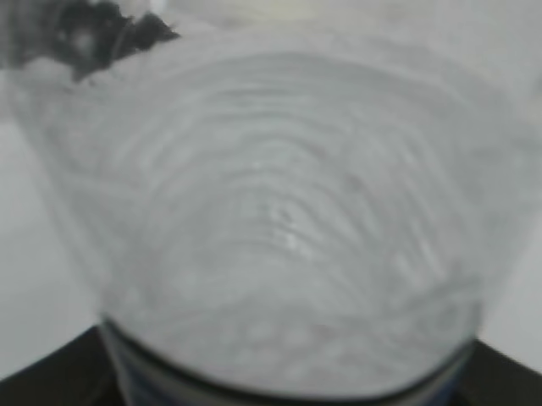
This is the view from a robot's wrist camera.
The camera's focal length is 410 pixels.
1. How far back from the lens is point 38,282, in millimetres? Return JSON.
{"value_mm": 280}
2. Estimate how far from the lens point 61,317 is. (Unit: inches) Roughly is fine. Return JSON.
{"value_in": 10}
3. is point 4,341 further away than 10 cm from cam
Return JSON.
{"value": true}
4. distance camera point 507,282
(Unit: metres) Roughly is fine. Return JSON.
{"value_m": 0.27}
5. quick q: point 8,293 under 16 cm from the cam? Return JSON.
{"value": false}
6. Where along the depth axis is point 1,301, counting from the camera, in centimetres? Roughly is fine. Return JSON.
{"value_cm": 27}
